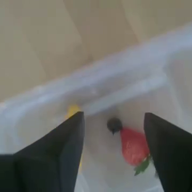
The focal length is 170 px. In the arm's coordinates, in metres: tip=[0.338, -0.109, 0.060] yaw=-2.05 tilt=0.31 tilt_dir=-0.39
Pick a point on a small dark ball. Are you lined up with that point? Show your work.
Small dark ball: at (114, 125)
Spot straight below the gripper: (110, 109)
Gap right in the picture ≈ 0.004 m
Gap up in the picture ≈ -0.016 m
Picture right, in the arm's axes = (cos(yaw), sin(yaw)) = (cos(-2.05), sin(-2.05)) = (-0.461, -0.887)
Picture up, in the arm's axes = (-sin(yaw), cos(yaw)) = (0.887, -0.461)
Move = gap right · picture right + gap up · picture up = 0.004 · (-0.461, -0.887) + (-0.016) · (0.887, -0.461) = (-0.016, 0.004) m
Target = tip + move = (0.338, -0.109) + (-0.016, 0.004) = (0.322, -0.105) m
Length of the move = √((-0.016)² + 0.004²) = 0.016 m
Lined up (within 0.02 m)? 0.016 < 0.02, so yes
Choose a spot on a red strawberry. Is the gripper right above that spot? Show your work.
Red strawberry: at (133, 146)
Spot straight below the gripper: (110, 109)
Gap right in the picture ≈ 0.022 m
Gap up in the picture ≈ -0.035 m
Picture right, in the arm's axes = (cos(yaw), sin(yaw)) = (cos(-2.05), sin(-2.05)) = (-0.461, -0.887)
Picture up, in the arm's axes = (-sin(yaw), cos(yaw)) = (0.887, -0.461)
Move = gap right · picture right + gap up · picture up = 0.022 · (-0.461, -0.887) + (-0.035) · (0.887, -0.461) = (-0.041, -0.003) m
Target = tip + move = (0.338, -0.109) + (-0.041, -0.003) = (0.297, -0.112) m
Length of the move = √((-0.041)² + (-0.003)²) = 0.041 m
Lined up (within 0.02 m)? 0.041 ≥ 0.02, so no
